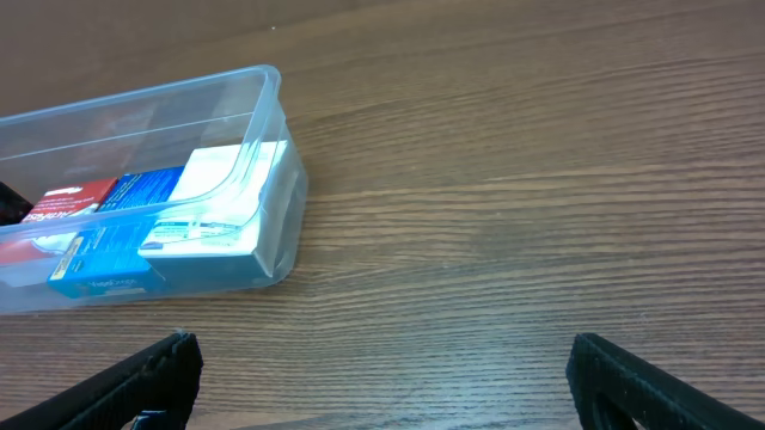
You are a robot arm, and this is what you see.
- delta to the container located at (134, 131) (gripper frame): Left 198 mm; up 3 mm; forward 234 mm
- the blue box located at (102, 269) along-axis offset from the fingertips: 143 mm
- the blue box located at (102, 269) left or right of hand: Left
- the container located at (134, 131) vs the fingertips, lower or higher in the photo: Higher
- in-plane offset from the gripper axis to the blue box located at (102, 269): Left 185 mm; down 68 mm
